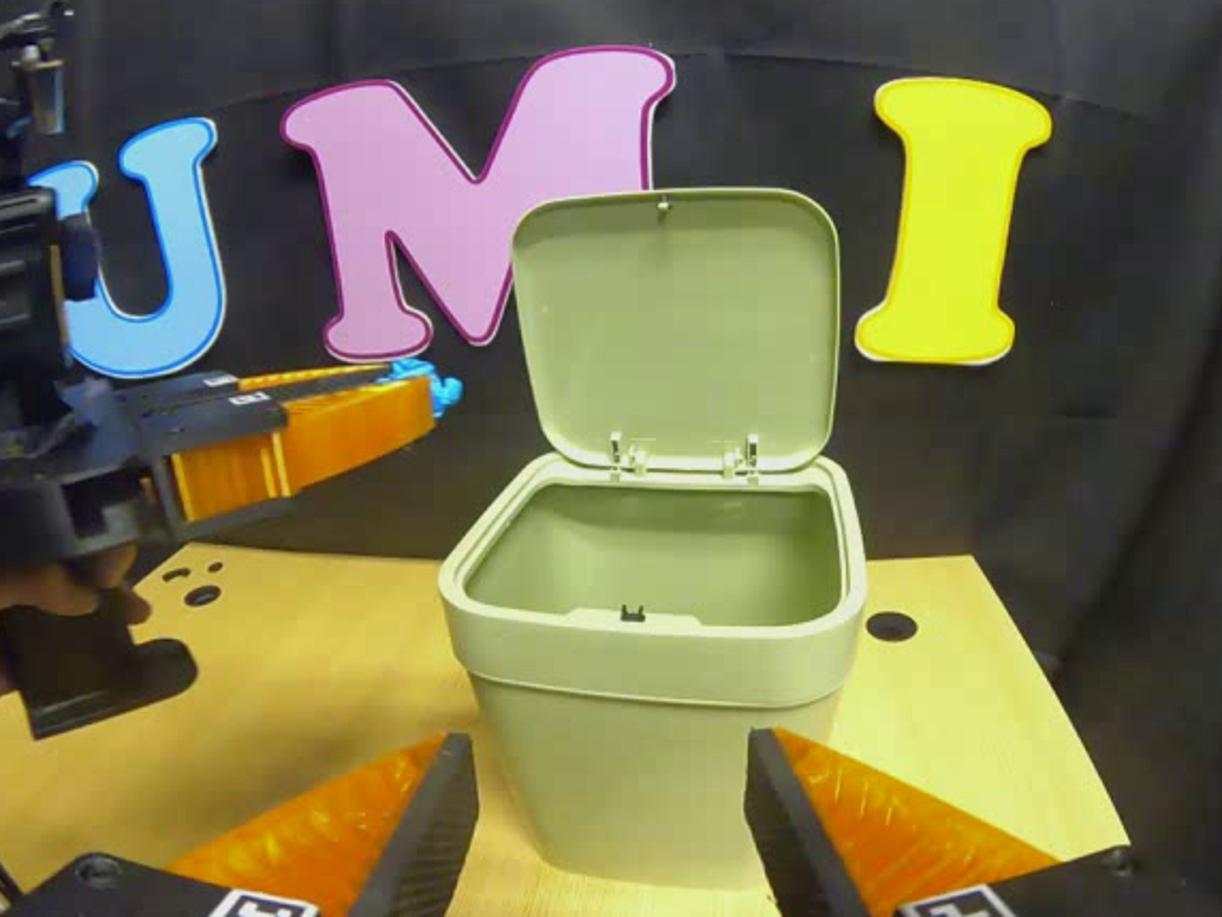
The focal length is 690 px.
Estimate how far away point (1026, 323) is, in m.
0.53
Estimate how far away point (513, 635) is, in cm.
28.1
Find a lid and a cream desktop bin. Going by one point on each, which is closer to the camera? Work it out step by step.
Lid: pixel (676, 278), depth: about 37.6 cm
Cream desktop bin: pixel (656, 588), depth: about 50.3 cm
Comparison: 37.6 < 50.3
Closer: lid
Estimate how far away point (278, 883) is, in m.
0.08
